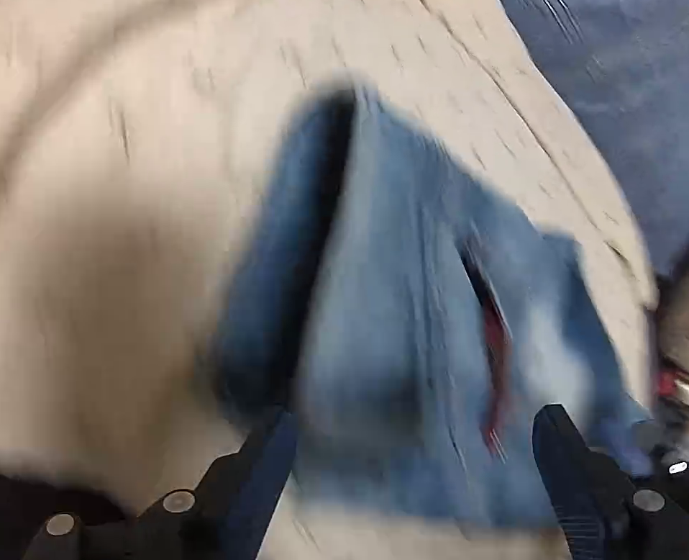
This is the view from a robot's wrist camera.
The depth of pixel (658, 334) is 0.680 m.
The depth of the blue plaid cover near (638, 6) is 0.366 m.
Looking through the camera, pixel (464, 218) is about 0.208 m away.
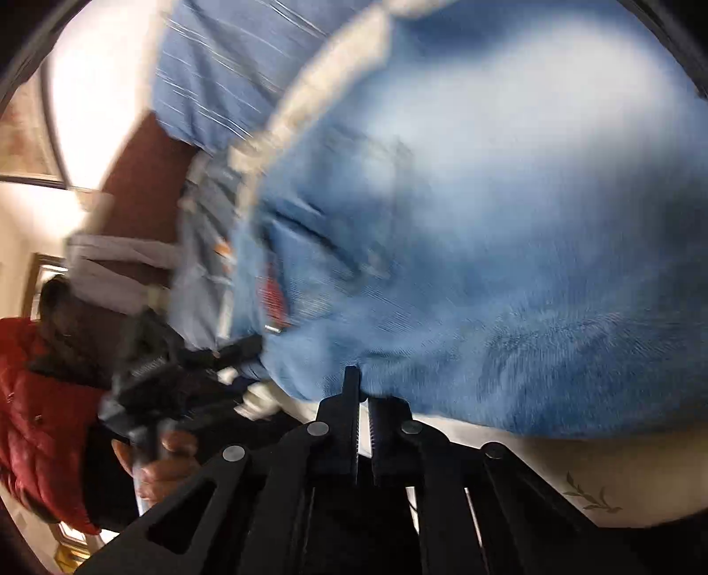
The depth of pixel (247, 103) is 0.413 m.
The depth of pixel (222, 218) is 0.479 m.
Looking through the camera, pixel (382, 454) is about 0.070 m away.
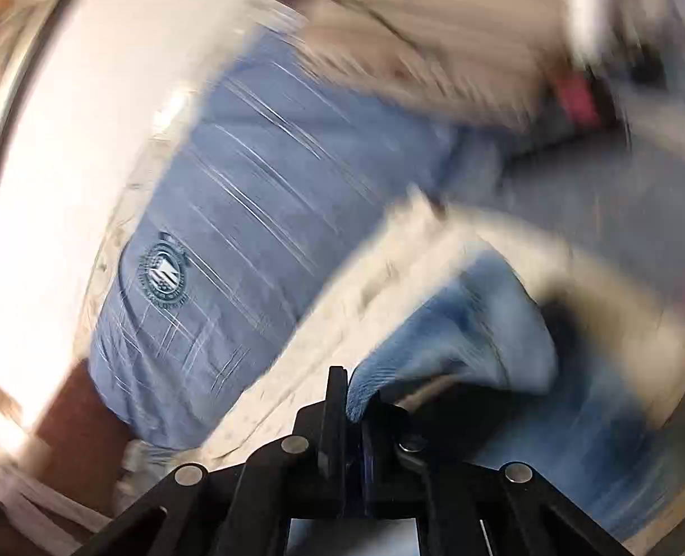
The depth of pixel (331, 267) is 0.559 m.
The depth of pixel (483, 163) is 0.425 m.
Looking through the camera, pixel (535, 102) is about 0.297 m away.
